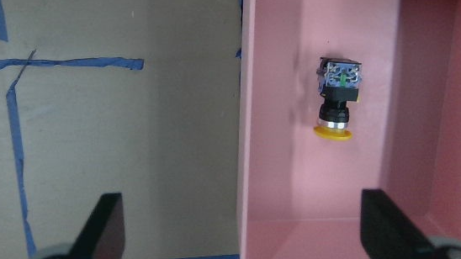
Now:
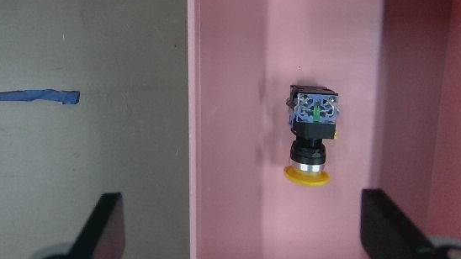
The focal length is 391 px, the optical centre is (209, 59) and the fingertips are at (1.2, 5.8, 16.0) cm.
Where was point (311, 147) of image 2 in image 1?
[337, 108]
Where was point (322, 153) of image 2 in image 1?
[346, 113]
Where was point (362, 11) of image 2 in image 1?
out of view
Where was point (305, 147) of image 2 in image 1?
[332, 108]
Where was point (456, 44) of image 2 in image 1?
out of view
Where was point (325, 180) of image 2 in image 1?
[348, 137]
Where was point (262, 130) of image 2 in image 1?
[295, 96]
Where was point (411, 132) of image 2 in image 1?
[422, 100]
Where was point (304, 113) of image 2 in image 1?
[333, 79]
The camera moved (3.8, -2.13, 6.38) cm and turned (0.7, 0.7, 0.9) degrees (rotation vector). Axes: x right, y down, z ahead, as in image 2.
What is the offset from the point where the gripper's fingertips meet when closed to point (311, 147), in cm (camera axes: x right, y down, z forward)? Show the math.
Match in image 1: (337, 108)
Lens distortion: small
Without the rotation = (337, 108) rotated by (-0.7, -0.7, -0.9) degrees = (333, 111)
Parallax in y = 111 - 147 = -36 px
Pixels from centre = 111 - 59 = 52 px
Depth = (focal length * move down - pixels from centre * move ahead) / parallax = (391 * (-2.13) - 52 * 6.38) / (-36) = (-832.83 - 331.76) / (-36) = -1164.59 / (-36) = 32.3 cm
Right of the camera = (x - centre x) * depth / focal length = (311 - 209) * 32.3 / 391 = 8.4 cm
Down from the camera = (y - centre y) * depth / focal length = (147 - 59) * 32.3 / 391 = 7.3 cm
Offset = (right, down, depth) - fingertips = (8.4, 7.3, 32.3) - (1.2, 5.8, 16.0) = (7.2, 1.5, 16.3) cm
Would the fingertips close on that exact spot? no
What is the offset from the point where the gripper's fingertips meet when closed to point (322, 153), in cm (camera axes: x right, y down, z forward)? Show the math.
Match in image 1: (346, 113)
Lens distortion: small
Without the rotation = (346, 113) rotated by (-0.7, -0.7, -0.9) degrees = (342, 116)
Parallax in y = 116 - 153 = -37 px
Pixels from centre = 116 - 59 = 57 px
Depth = (focal length * move down - pixels from centre * move ahead) / parallax = (391 * (-2.13) - 57 * 6.38) / (-37) = (-832.83 - 363.66) / (-37) = -1196.49 / (-37) = 32.3 cm
Right of the camera = (x - centre x) * depth / focal length = (322 - 209) * 32.3 / 391 = 9.3 cm
Down from the camera = (y - centre y) * depth / focal length = (153 - 59) * 32.3 / 391 = 7.8 cm
Offset = (right, down, depth) - fingertips = (9.3, 7.8, 32.3) - (1.2, 5.8, 16.0) = (8.1, 2.0, 16.3) cm
Would the fingertips close on that exact spot? no
